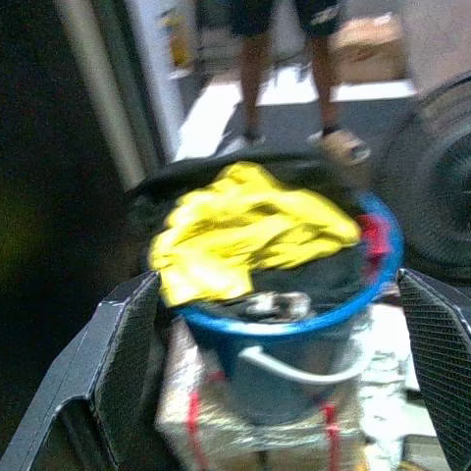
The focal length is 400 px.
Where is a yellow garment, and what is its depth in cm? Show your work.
Position in the image: (235, 226)
Endpoints: (153, 269), (317, 193)
Size in the image = √((317 - 153)² + (269 - 193)²) = 181 px
Actual size ≈ 20.7 cm
Distance = focal length × actual size / size in the image = 400 × 20.7 / 181 = 45.7 cm
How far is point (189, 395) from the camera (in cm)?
65.0
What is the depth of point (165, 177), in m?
0.480
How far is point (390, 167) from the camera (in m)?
0.595
